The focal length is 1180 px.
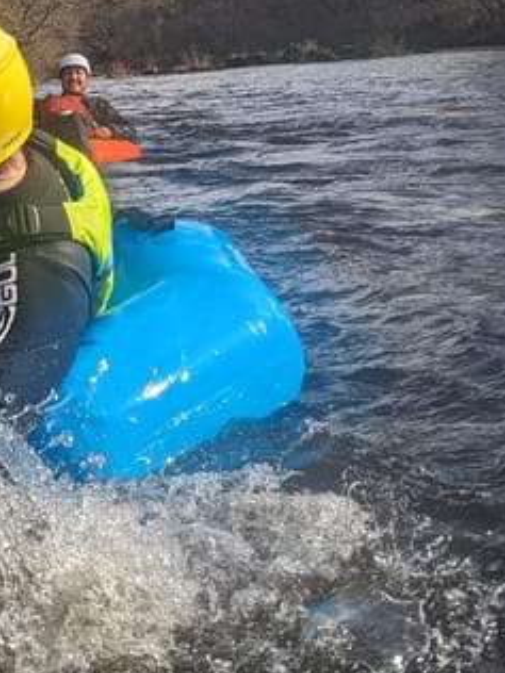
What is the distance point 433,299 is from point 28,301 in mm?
2623

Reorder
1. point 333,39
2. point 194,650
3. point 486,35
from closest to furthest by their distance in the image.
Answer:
point 194,650, point 486,35, point 333,39

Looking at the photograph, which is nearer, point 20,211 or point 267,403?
point 20,211

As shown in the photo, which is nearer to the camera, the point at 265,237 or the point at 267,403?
the point at 267,403

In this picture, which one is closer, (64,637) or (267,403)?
(64,637)

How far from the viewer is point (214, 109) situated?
16.4 m

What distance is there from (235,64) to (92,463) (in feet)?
108

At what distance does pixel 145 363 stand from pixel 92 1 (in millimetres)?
45637

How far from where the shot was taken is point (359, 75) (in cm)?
2113

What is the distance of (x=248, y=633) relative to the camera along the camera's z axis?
2.51m

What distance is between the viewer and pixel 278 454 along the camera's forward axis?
3.48 m

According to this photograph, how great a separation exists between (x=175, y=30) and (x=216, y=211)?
41.7 meters

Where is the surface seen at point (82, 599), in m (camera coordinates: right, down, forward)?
(-0.38, 0.58, 2.63)

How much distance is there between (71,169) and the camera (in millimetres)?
3028

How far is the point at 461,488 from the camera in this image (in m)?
3.20

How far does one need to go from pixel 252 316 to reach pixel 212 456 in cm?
52

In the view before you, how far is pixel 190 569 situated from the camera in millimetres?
2744

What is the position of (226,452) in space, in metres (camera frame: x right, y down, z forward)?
(-0.08, 0.33, 3.42)

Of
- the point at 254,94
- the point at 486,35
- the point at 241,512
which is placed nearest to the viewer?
the point at 241,512

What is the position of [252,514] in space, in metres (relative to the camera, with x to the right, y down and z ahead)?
(0.00, 0.45, 3.01)

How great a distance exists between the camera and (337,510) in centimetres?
304

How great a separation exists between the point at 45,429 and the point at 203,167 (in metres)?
7.27

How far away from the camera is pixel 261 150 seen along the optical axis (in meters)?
10.6
